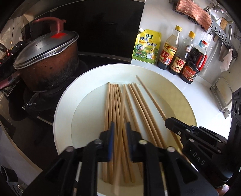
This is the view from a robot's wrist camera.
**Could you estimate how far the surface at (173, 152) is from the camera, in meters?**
0.060 m.

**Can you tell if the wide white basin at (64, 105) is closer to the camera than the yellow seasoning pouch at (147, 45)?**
Yep.

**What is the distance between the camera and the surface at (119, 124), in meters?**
0.185 m.

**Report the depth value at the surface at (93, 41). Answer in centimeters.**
35.2 cm.

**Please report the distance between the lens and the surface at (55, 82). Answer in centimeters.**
16.8 cm.

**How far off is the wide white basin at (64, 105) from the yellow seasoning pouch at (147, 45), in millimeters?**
436 mm.

